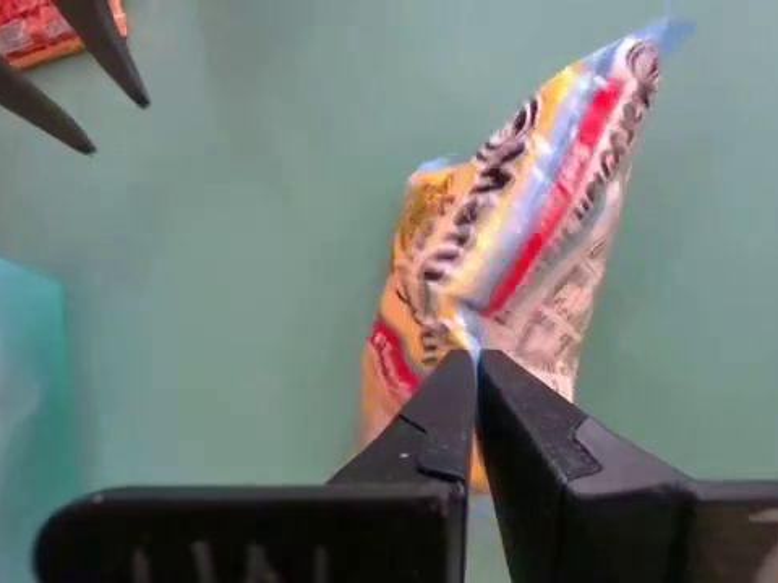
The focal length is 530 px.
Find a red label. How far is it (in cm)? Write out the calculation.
Position in the image: (605, 99)
Endpoints: (500, 309), (618, 80)
Size in pixels = √((618 - 500)² + (309 - 80)²) = 258 px
Actual size ≈ 6.4 cm
Distance from the camera = focal length · actual size / size in pixels = 530 · 6.4 / 258 = 13.1 cm
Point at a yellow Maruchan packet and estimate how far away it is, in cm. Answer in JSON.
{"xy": [508, 224], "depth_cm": 12.7}
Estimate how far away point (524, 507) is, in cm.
7.6
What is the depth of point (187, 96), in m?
0.308
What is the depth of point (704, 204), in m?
0.186
